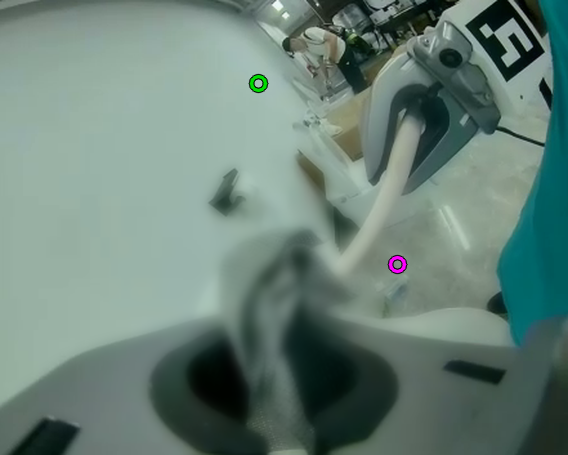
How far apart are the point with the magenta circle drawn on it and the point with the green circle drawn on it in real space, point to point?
Straight-line distance, the point with the magenta circle drawn on it to the point with the green circle drawn on it: 1917 mm.
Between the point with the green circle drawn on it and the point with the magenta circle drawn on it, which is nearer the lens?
When the point with the magenta circle drawn on it and the point with the green circle drawn on it are compared by distance to the camera, the closer is the point with the magenta circle drawn on it.
